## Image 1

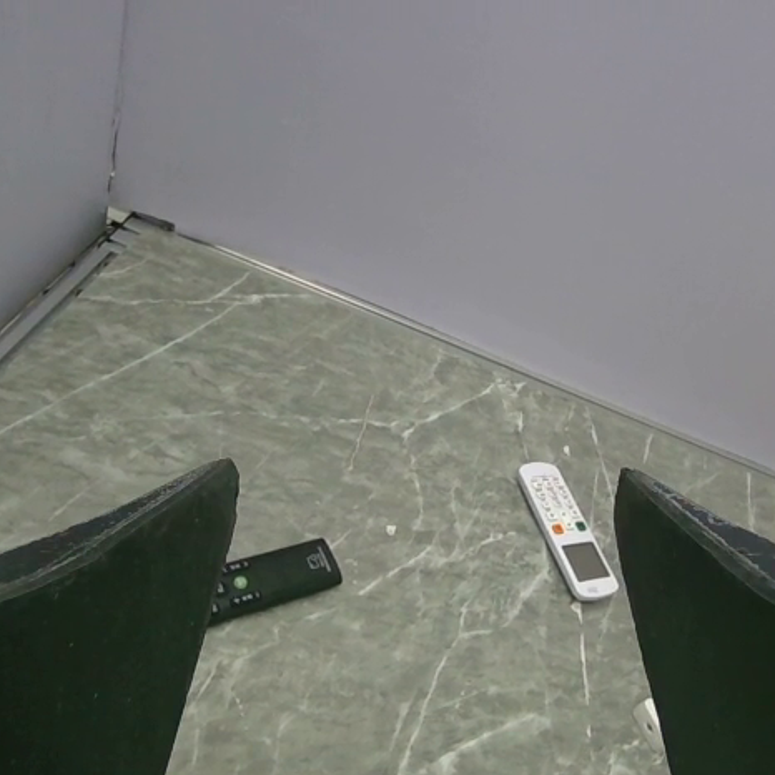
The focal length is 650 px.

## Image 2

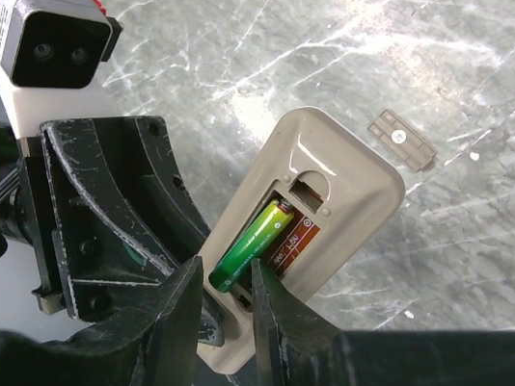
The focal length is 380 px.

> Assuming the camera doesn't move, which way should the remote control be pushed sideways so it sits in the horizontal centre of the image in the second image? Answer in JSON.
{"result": "left"}
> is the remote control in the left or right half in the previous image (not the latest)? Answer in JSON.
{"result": "left"}
